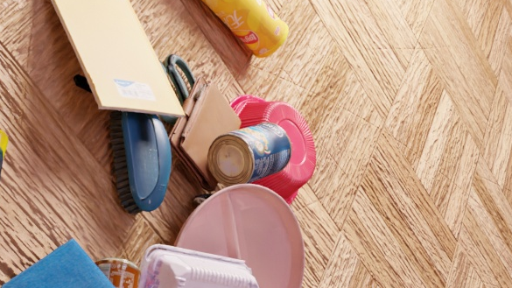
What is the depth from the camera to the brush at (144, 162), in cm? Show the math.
Edge pixels: (136, 113), (147, 211)
Actual size across the view ≈ 12.4 cm
Size in the image = √((147 - 136)² + (211 - 113)²) = 99 px
Focal length ≈ 800 px
Distance from the camera = focal length × actual size / size in the image = 800 × 12.4 / 99 = 100.2 cm
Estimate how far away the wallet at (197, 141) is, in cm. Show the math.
Edge pixels: (199, 81), (213, 189)
Actual size across the view ≈ 15.2 cm
Size in the image = √((213 - 199)² + (189 - 81)²) = 109 px
Distance from the camera = focal length × actual size / size in the image = 800 × 15.2 / 109 = 111.6 cm
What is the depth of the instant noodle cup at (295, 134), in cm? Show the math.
Edge pixels: (257, 96), (289, 203)
Actual size across the view ≈ 17.2 cm
Size in the image = √((289 - 257)² + (203 - 96)²) = 112 px
Distance from the camera = focal length × actual size / size in the image = 800 × 17.2 / 112 = 122.9 cm
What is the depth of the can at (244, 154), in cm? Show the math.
Edge pixels: (208, 167), (290, 141)
Actual size across the view ≈ 11.9 cm
Size in the image = √((290 - 208)² + (167 - 141)²) = 86 px
Distance from the camera = focal length × actual size / size in the image = 800 × 11.9 / 86 = 110.7 cm
